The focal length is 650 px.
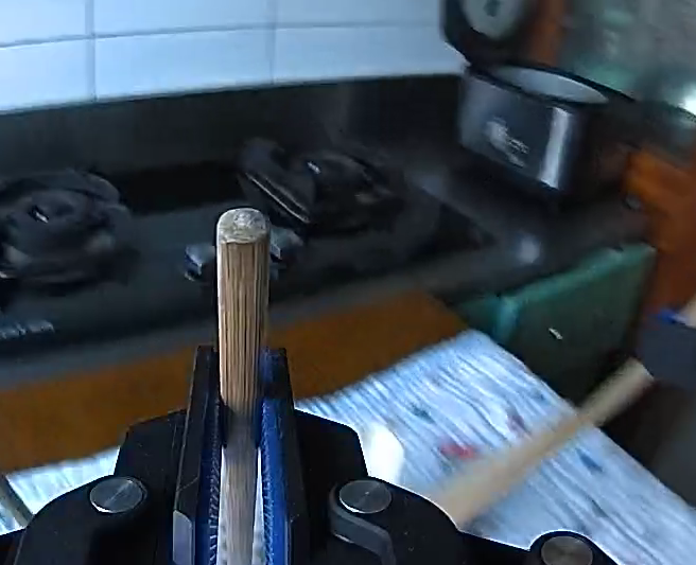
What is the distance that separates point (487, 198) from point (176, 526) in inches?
42.19

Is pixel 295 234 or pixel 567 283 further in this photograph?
pixel 567 283

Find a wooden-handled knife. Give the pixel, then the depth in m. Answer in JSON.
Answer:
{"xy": [241, 307], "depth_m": 0.102}

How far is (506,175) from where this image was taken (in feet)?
3.616

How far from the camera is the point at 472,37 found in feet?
3.736

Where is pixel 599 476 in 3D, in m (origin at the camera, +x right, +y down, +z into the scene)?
(0.235, 0.181, 0.555)

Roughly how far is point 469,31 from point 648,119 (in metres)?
0.395

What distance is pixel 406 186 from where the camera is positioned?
1.033m

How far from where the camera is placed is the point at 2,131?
2.991 ft

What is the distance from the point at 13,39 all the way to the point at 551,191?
2.985 ft

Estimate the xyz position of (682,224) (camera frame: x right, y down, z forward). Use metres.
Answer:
(0.621, -0.088, 1.093)

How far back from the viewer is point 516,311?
3.030 feet

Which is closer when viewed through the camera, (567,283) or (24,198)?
(24,198)

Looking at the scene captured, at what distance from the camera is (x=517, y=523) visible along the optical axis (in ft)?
1.655

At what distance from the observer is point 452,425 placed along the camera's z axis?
0.601m

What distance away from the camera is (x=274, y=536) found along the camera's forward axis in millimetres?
80

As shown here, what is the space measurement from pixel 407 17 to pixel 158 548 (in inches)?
51.68

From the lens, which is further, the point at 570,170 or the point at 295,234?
the point at 570,170

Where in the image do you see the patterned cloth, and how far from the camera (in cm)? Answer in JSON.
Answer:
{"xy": [502, 419], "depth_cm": 61.3}
